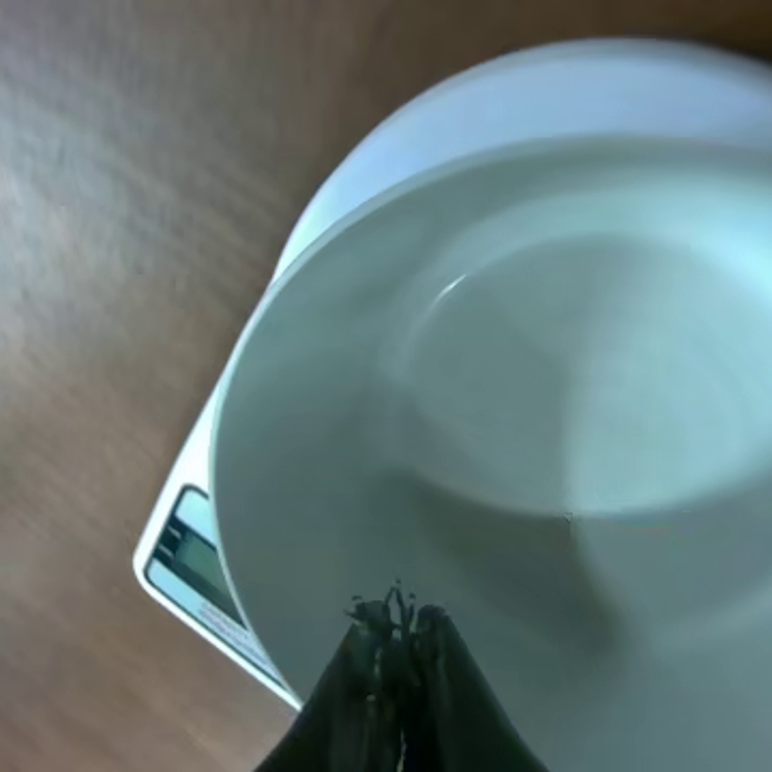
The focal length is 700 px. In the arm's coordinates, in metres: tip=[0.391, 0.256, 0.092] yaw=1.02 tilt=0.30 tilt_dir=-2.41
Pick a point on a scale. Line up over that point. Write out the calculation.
Scale: at (590, 86)
Going straight down, the gripper lands at: (500, 438)
Error right in the picture ≈ 0.014 m
Error up in the picture ≈ 0.073 m
Picture right, in the arm's axes = (cos(yaw), sin(yaw)) = (cos(1.02), sin(1.02)) = (0.523, 0.852)
Picture up, in the arm's axes = (-sin(yaw), cos(yaw)) = (-0.852, 0.523)
Move = error right × picture right + error up × picture up = 0.014 × (0.523, 0.852) + 0.073 × (-0.852, 0.523) = (-0.055, 0.050) m
Goal = tip + move = (0.391, 0.256) + (-0.055, 0.050) = (0.336, 0.306) m
Length of the move = √((-0.055)² + 0.050²) = 0.074 m
Lined up to begin with (within 0.02 m)? 0.074 ≥ 0.02, so no
